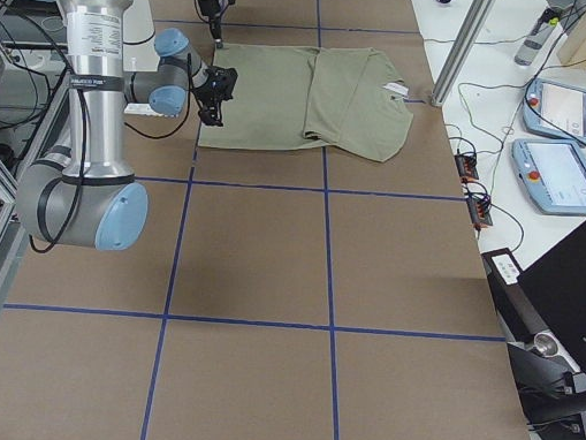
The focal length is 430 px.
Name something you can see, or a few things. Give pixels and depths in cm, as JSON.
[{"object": "olive green long-sleeve shirt", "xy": [354, 99], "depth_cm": 145.3}, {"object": "white hang tag", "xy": [392, 85], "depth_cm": 148.8}]
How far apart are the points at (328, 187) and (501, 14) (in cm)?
140.6
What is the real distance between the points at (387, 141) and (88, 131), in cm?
96.5
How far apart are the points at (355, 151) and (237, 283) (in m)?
0.56
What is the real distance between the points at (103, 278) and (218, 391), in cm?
40.0
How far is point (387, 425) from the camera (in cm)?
88.9
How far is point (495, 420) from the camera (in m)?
0.89
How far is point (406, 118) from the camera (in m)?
1.40
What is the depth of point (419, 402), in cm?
91.2
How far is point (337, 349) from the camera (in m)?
0.98
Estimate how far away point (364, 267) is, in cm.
109.6
